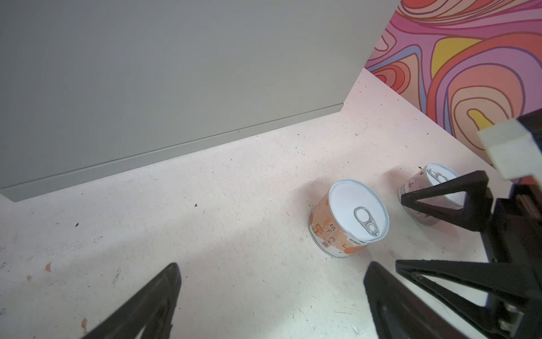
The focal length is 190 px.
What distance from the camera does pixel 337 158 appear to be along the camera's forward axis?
0.358 m

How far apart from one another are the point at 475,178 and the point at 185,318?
1.038 feet

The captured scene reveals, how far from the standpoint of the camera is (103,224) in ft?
0.675

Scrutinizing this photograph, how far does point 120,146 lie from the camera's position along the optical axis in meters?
0.220

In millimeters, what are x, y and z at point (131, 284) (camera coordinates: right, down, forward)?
(-136, 106, 182)

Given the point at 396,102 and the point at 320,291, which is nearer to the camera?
the point at 320,291

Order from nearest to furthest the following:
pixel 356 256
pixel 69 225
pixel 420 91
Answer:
1. pixel 69 225
2. pixel 356 256
3. pixel 420 91

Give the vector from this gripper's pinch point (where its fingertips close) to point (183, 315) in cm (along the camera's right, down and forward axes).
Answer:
(-8.4, 8.0, 8.3)

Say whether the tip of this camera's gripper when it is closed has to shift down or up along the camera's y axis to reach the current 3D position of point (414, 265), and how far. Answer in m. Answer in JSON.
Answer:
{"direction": "down", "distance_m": 0.031}

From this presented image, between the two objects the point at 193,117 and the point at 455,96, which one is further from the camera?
the point at 455,96

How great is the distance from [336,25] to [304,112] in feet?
0.470

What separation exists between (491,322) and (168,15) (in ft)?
1.124

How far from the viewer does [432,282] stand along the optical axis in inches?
6.59

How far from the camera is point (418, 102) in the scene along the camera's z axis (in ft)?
2.046

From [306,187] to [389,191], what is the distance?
160 millimetres

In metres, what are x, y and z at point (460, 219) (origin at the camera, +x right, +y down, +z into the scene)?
(0.215, 0.057, 0.218)

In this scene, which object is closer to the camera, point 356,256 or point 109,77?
point 109,77

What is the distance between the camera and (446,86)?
1.822 feet

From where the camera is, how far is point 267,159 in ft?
1.034

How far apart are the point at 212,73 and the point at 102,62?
9.6 cm

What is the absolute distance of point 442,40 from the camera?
0.536 meters

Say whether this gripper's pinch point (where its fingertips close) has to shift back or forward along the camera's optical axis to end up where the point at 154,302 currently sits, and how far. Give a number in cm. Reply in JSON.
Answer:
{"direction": "back", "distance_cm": 1.9}

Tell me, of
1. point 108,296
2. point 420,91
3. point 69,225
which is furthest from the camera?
point 420,91

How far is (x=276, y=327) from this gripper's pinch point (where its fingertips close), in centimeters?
13.7

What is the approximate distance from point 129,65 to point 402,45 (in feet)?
2.521

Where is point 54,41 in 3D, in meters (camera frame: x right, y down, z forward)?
(-0.158, -0.084, 0.137)

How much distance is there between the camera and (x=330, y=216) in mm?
216
